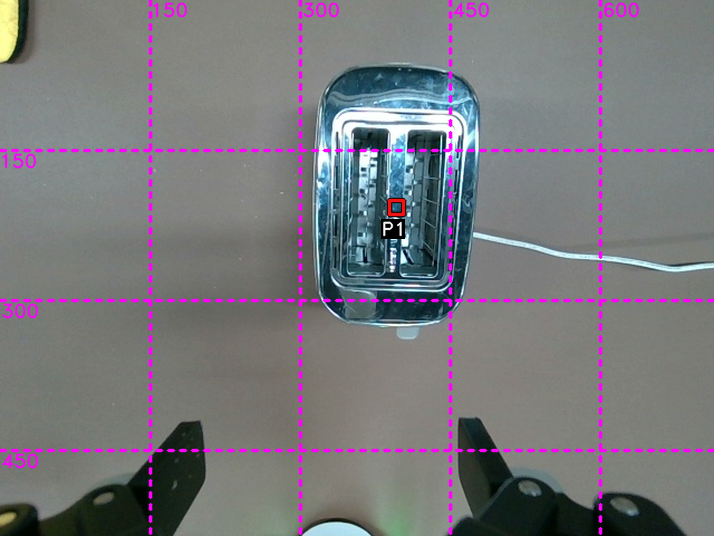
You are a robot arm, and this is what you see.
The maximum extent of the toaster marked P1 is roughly 0.244 meters.
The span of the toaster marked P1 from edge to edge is 0.154 meters.
